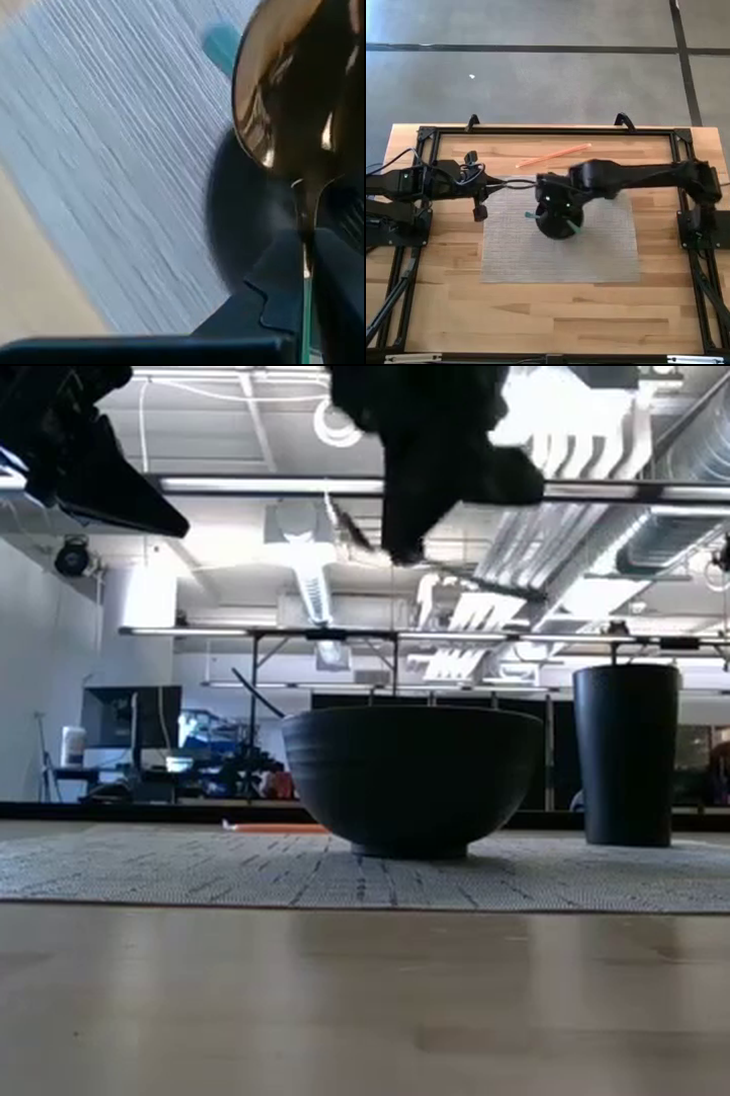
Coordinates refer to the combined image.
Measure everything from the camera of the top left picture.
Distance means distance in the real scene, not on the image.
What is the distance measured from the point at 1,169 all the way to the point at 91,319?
0.430 ft

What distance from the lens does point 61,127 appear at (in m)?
0.327

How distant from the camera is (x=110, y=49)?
31.4 centimetres

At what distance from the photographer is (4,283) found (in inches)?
13.56

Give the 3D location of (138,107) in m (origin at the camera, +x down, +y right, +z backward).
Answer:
(-0.053, -0.029, -0.308)

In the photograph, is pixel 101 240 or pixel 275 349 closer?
pixel 275 349

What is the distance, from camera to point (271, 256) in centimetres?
8.5

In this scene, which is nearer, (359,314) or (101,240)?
(359,314)

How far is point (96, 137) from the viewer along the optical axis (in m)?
0.319

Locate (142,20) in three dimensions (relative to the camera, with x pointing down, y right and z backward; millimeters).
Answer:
(-115, -27, -306)

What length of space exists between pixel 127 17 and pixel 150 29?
0.020m

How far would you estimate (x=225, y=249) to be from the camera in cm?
23.0

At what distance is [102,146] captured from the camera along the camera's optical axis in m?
0.317

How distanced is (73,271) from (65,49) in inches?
6.42

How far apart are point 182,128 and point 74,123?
0.267 ft

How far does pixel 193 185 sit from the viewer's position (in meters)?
0.295

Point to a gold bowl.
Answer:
[320, 65]

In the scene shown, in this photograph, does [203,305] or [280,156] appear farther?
[203,305]
